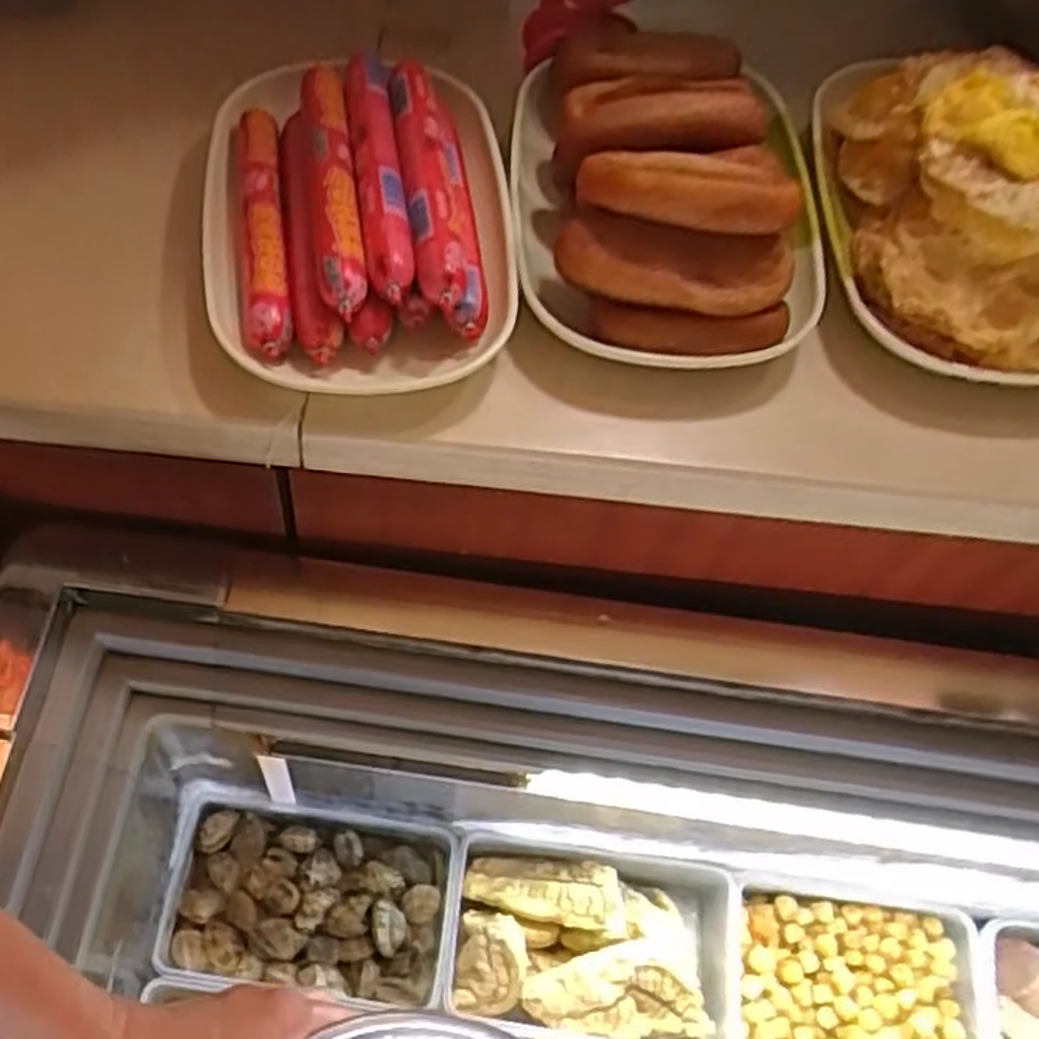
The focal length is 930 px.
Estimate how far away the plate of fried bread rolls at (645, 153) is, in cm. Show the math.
Opposite edges: (666, 35), (666, 369)
Real size ~ 16.0 cm
Size in pixels = 369 - 35 = 334 px
Distance from the camera = focal length * real size / size in pixels = 930 * 16.0 / 334 = 44.6 cm
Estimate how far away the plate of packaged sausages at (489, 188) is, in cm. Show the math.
Opposite edges: (312, 64), (312, 394)
Real size ~ 15.9 cm
Size in pixels = 394 - 64 = 330 px
Distance from the camera = focal length * real size / size in pixels = 930 * 15.9 / 330 = 44.8 cm
